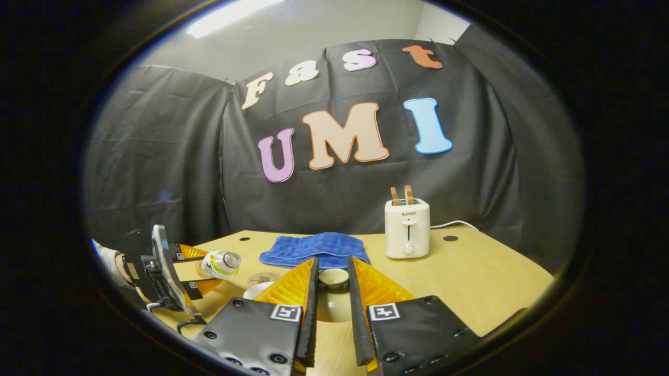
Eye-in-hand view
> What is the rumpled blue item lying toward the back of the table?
It is a blue cloth, like a towel.
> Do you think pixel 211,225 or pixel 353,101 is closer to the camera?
pixel 353,101
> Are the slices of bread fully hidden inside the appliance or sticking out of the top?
The slices are sticking out of the top.
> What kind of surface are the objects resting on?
A light wooden tabletop
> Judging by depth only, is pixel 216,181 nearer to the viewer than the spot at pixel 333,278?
nope
